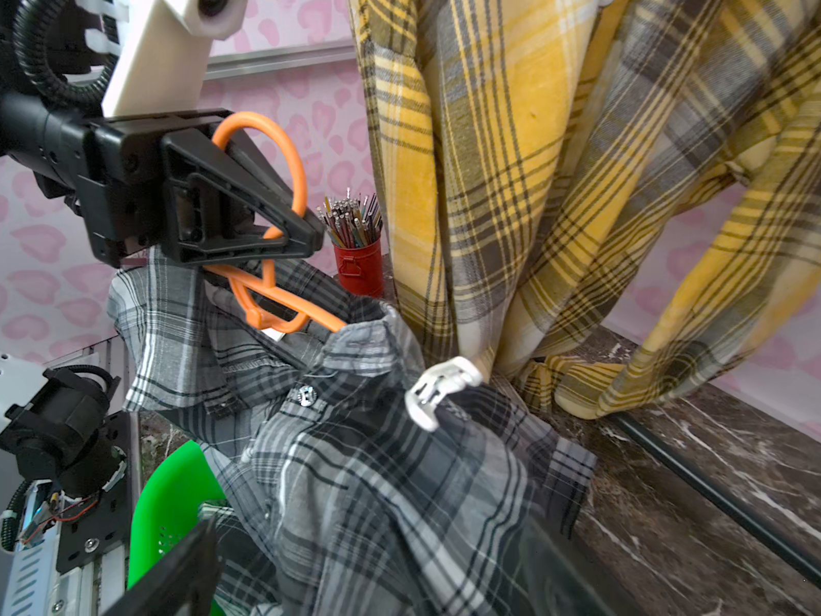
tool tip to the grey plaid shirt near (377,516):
15 mm.
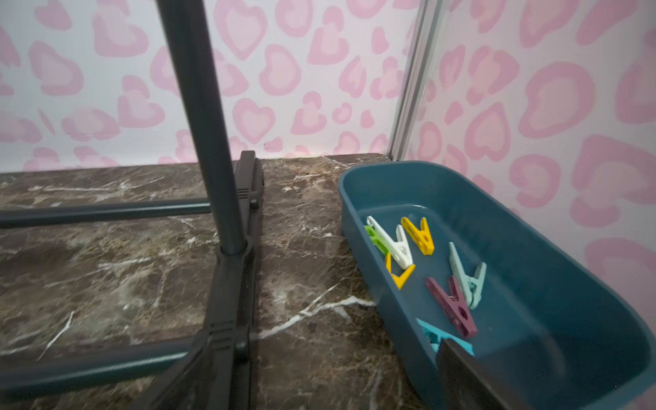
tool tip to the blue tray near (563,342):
224 mm.
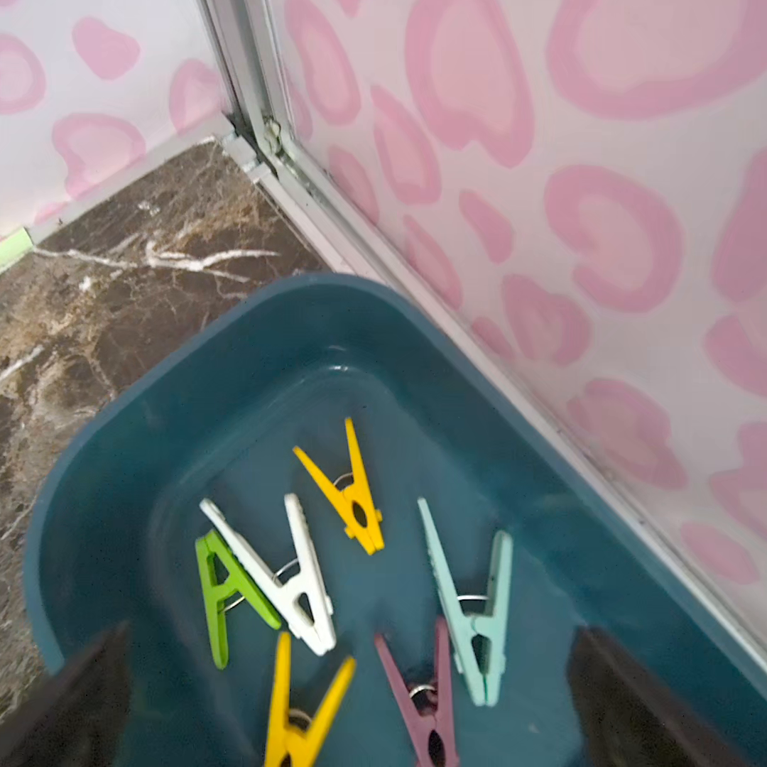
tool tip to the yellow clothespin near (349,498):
116 mm.
